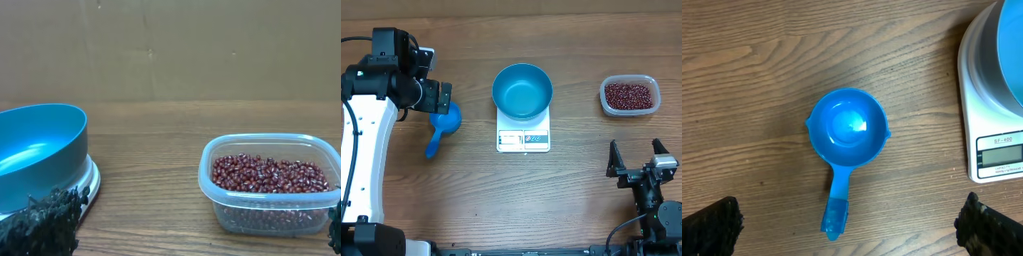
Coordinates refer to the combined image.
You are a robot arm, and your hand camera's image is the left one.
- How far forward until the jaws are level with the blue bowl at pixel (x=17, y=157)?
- about 9.1 inches
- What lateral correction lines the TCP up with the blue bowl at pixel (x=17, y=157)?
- 10.7 inches left
